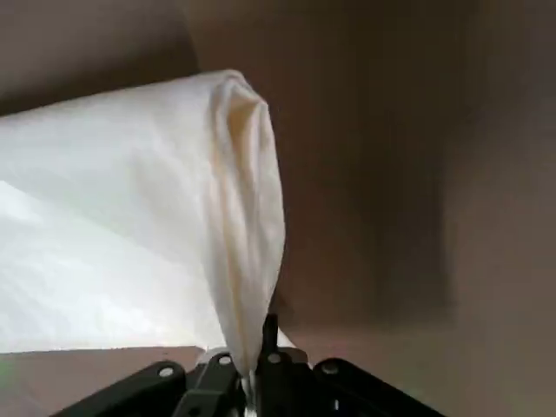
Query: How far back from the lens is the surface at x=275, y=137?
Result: 16.9 cm
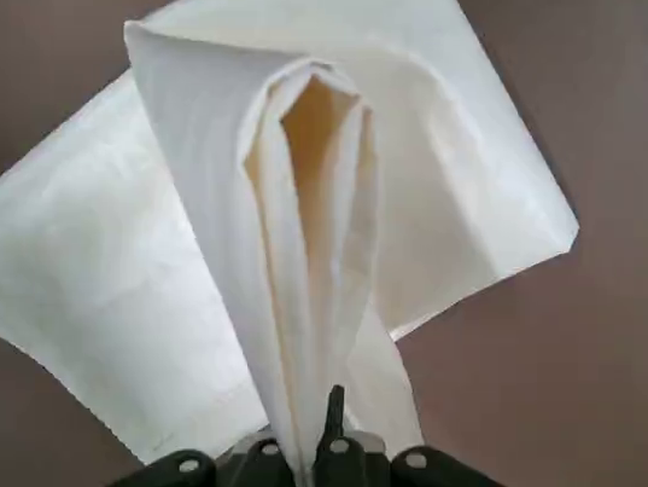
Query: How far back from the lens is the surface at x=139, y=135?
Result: 28.1 cm
